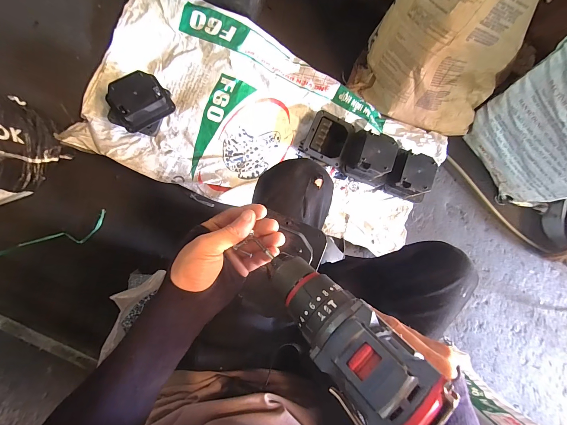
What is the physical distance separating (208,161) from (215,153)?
1.33 inches

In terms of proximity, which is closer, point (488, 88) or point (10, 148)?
point (10, 148)

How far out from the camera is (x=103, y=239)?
792mm

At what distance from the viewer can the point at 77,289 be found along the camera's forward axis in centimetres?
77.8

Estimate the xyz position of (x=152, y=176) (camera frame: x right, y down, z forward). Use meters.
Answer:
(-0.369, -0.103, 0.757)

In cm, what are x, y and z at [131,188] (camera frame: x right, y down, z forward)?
(-44.6, -7.2, 78.7)

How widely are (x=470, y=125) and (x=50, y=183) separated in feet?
4.257

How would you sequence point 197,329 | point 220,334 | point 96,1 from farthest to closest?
point 96,1
point 220,334
point 197,329

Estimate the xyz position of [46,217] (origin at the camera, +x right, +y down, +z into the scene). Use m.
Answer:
(-0.631, 0.012, 0.714)

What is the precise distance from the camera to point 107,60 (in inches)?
31.60

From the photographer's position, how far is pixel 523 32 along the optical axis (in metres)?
0.685

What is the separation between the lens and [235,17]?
0.783m

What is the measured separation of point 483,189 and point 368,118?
0.536 meters

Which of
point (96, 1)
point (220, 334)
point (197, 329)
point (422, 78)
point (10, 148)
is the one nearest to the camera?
point (197, 329)

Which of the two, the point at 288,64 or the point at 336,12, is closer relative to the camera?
the point at 288,64

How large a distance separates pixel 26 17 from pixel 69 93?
0.755 feet

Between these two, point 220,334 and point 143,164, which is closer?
point 220,334

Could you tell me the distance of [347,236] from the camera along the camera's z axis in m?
0.814

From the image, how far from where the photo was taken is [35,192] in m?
0.698

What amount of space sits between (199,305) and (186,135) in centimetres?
67.5

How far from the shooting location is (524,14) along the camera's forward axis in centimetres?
64.1

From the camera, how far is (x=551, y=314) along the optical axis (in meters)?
0.949

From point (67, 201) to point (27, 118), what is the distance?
21.9 centimetres
